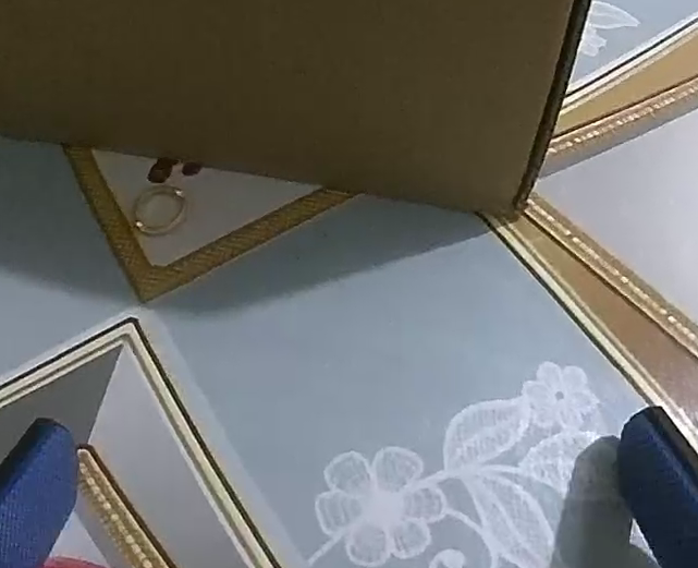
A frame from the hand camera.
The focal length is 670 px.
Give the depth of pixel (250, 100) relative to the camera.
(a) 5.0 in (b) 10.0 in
a
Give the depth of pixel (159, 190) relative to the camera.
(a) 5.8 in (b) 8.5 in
a
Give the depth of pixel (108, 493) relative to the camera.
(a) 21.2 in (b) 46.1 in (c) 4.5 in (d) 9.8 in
c
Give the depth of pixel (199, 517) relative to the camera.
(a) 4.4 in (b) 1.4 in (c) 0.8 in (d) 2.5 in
a
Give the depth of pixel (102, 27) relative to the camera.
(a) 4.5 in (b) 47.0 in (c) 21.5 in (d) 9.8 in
a
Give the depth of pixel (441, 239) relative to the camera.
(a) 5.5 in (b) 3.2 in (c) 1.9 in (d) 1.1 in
a
